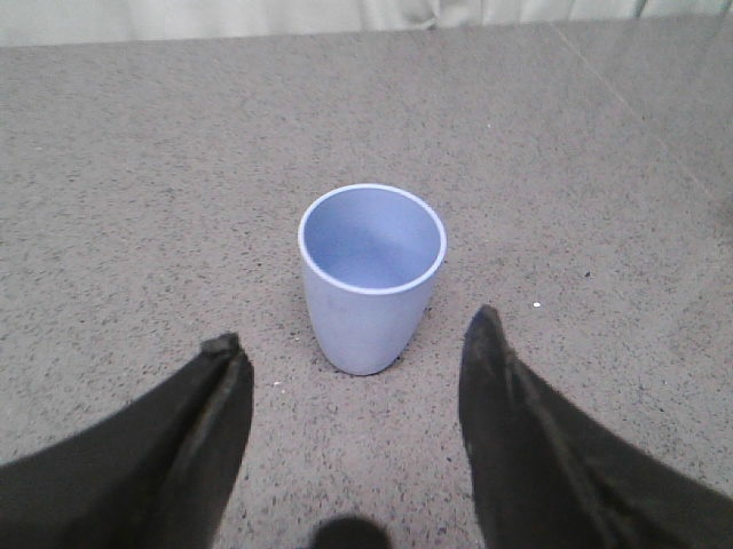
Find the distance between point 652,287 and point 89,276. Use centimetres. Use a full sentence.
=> From point 652,287 to point 89,276 it is 41 centimetres.
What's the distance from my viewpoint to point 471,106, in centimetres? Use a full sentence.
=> The depth of point 471,106 is 57 centimetres.
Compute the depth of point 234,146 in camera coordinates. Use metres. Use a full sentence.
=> The z-distance from the camera to point 234,146 is 0.50 metres.
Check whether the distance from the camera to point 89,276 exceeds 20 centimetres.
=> Yes
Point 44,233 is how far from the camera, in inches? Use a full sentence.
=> Point 44,233 appears at a camera distance of 17 inches.
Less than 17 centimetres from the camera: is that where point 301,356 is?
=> No
